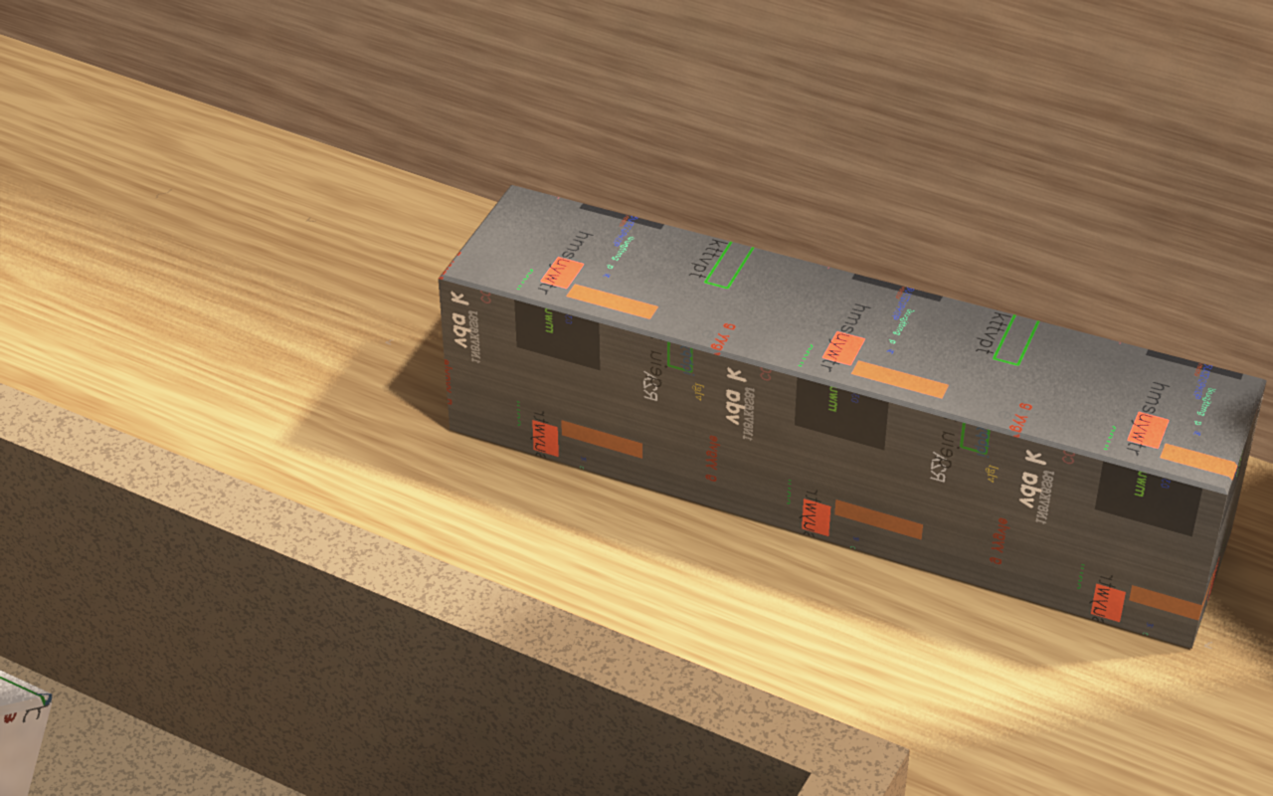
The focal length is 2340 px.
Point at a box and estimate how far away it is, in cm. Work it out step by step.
Pixel: (851, 409)
Edges: (440, 308), (1234, 515)
Apparent span = √((1234 − 440)² + (515 − 308)²) = 821 px
Actual span ≈ 18.2 cm
Distance = focal length × actual span ÷ apparent span = 2340 × 18.2 ÷ 821 = 51.9 cm
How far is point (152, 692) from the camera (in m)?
0.483
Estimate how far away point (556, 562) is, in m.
0.531
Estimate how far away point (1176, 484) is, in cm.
48.2
